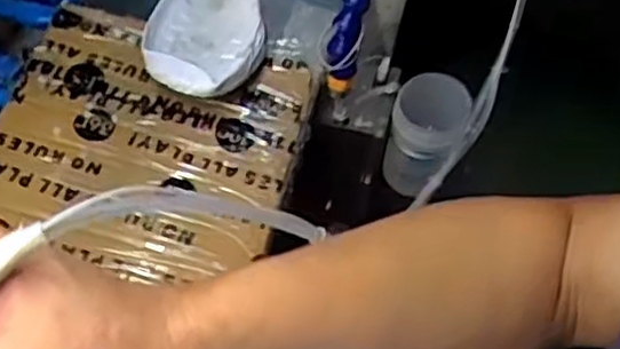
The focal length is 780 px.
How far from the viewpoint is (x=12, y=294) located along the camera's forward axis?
0.931 feet

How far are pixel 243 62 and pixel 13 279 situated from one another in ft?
1.278

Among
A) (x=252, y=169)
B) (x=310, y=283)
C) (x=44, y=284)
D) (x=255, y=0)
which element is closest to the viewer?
(x=44, y=284)

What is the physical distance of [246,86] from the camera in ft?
2.214

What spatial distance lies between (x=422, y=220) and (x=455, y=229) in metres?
0.019

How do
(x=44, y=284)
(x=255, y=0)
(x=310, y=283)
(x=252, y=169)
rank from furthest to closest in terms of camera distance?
(x=255, y=0), (x=252, y=169), (x=310, y=283), (x=44, y=284)

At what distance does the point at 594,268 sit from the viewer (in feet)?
1.233

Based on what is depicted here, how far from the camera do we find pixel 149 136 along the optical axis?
2.098 feet

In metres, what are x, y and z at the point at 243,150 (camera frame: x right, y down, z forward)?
(-0.055, -0.019, 0.639)

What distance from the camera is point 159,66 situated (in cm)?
62.8

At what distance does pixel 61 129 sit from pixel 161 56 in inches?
4.01

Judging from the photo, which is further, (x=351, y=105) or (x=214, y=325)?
(x=351, y=105)

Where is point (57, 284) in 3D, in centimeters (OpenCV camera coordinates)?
(-9.7, 4.2, 29.2)

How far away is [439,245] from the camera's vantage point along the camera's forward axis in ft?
1.210

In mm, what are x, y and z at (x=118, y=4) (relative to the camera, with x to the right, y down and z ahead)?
(-182, -161, 741)

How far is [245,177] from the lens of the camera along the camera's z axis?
0.627 metres

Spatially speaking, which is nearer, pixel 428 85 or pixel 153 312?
pixel 153 312

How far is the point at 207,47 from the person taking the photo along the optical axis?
67.8 cm

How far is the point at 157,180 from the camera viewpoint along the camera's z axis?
0.616 metres

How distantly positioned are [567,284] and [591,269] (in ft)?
0.044

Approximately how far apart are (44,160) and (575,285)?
0.420 m

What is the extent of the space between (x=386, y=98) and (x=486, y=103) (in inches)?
5.76

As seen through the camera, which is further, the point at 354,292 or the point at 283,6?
the point at 283,6
